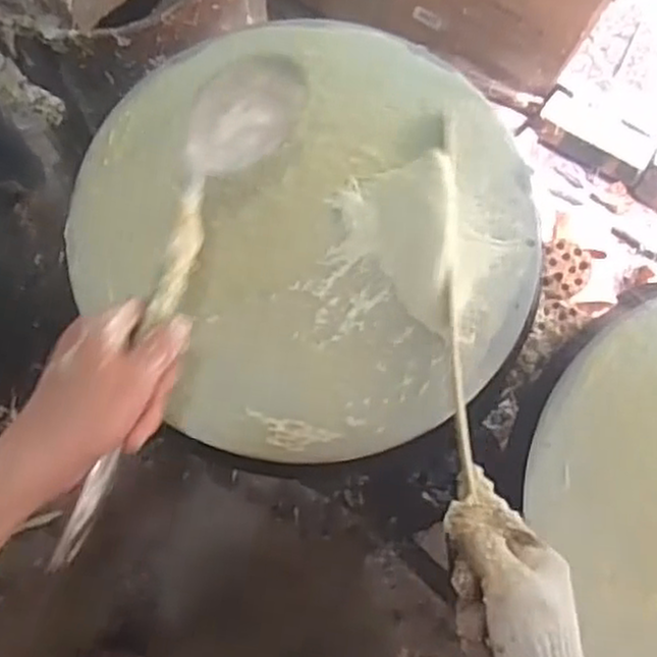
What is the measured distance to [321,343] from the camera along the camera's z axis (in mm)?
608

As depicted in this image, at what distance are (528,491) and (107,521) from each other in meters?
0.943

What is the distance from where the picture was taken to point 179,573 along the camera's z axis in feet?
4.496

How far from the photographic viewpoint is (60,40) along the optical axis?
80.9cm

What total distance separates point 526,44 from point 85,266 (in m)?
1.246

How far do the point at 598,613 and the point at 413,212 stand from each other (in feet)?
1.083

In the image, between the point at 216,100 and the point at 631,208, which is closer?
the point at 216,100

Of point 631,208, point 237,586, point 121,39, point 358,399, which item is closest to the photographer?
point 358,399

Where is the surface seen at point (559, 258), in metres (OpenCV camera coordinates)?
(0.376, -0.115, 1.231)

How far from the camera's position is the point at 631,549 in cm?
57.6

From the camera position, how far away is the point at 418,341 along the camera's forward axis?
1.997 ft

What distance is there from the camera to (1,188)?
731 mm

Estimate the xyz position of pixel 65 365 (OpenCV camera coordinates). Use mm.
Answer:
(-144, 20, 412)

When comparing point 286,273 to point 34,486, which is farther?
point 286,273

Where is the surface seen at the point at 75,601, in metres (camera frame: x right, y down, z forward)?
(-0.430, 0.464, 1.299)

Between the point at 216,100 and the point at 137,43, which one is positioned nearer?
the point at 216,100

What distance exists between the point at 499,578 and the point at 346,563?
3.053 ft

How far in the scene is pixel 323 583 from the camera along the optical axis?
1.377 m

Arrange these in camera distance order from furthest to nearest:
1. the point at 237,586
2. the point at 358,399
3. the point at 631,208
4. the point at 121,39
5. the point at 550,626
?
1. the point at 631,208
2. the point at 237,586
3. the point at 121,39
4. the point at 358,399
5. the point at 550,626

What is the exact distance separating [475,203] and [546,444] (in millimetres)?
211

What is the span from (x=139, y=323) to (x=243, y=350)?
161 millimetres

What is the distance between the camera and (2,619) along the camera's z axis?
1.294 meters

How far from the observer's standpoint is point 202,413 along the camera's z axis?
0.591m
